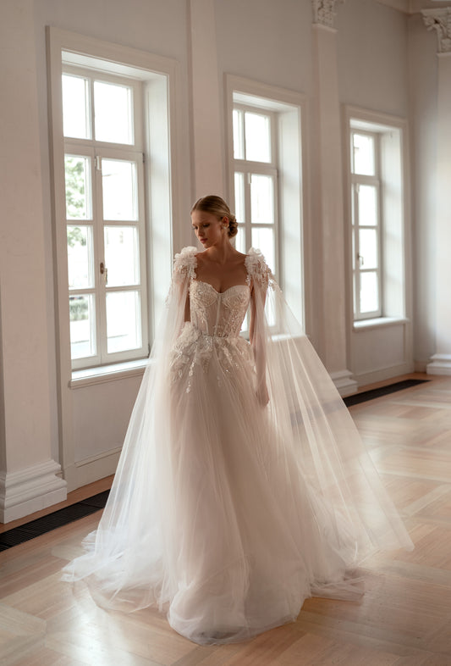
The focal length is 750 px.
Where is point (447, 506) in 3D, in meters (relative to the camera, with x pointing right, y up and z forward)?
(1.20, -0.94, 4.05)

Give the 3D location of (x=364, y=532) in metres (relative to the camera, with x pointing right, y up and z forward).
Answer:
(0.62, -0.89, 3.34)

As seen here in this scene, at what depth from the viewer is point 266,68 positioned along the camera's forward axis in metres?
6.18

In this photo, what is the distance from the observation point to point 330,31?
274 inches

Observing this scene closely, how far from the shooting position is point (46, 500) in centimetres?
422

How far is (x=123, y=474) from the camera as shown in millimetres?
3316

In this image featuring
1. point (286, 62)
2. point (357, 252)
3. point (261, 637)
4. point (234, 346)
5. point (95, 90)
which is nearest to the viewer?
point (261, 637)

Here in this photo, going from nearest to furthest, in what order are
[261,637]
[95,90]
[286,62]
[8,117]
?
[261,637], [8,117], [95,90], [286,62]

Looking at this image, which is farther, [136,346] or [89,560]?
[136,346]

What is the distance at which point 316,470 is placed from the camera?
10.6 feet

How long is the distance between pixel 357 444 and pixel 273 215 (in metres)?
3.77

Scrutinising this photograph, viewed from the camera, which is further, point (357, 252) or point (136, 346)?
point (357, 252)

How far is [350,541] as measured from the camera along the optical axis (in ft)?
10.9

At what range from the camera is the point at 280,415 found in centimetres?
326

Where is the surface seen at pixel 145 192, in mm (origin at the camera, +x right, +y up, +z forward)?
(-567, 998, 5309)

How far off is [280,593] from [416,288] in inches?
256

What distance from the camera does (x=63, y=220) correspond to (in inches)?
174

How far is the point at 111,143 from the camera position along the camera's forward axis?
16.4ft

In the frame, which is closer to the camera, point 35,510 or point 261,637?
point 261,637

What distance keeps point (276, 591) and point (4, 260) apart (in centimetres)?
228

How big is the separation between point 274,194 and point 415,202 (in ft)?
8.70

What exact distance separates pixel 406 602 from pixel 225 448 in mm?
925

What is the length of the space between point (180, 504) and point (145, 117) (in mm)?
3223
